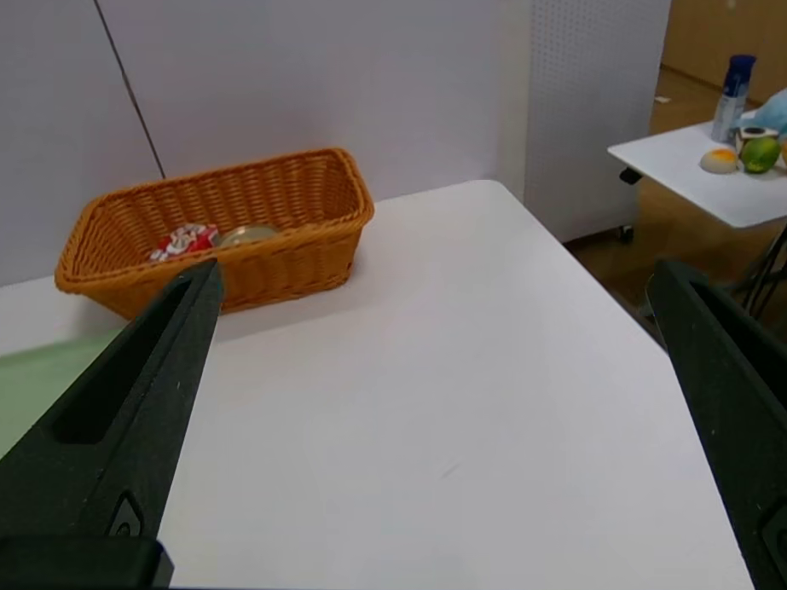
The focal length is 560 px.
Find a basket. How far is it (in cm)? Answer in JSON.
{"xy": [296, 192], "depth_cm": 65.1}
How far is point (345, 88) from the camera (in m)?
0.631
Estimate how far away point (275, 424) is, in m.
0.430
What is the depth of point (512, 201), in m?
0.687
